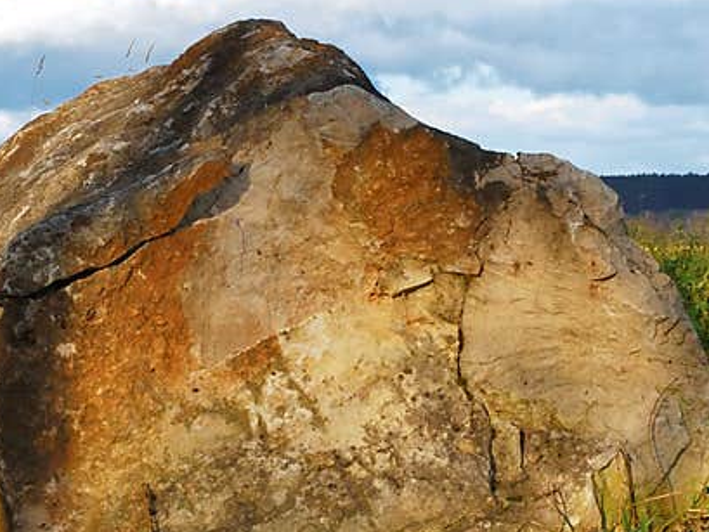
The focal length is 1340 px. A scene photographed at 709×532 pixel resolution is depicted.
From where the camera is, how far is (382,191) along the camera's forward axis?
16.2ft

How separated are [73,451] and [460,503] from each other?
1.38 m

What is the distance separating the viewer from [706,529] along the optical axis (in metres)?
4.65

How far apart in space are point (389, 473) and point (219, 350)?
74 cm

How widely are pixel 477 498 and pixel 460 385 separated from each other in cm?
42

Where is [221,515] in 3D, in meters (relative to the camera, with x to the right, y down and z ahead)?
(-0.47, 0.88, 4.71)

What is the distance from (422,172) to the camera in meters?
4.94

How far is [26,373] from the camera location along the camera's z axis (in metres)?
4.87

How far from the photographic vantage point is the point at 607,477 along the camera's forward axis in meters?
4.71

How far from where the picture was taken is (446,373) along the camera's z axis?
482 centimetres

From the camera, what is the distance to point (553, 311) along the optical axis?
4.89 m

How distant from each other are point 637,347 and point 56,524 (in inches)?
86.5

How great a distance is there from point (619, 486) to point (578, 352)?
516mm

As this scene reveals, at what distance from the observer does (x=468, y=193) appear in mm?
4929

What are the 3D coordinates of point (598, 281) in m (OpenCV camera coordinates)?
(0.90, 0.05, 4.90)

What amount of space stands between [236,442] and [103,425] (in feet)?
1.57

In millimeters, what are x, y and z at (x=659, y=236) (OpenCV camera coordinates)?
(2975, -296, 12935)

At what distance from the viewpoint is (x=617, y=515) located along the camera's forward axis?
15.4 ft
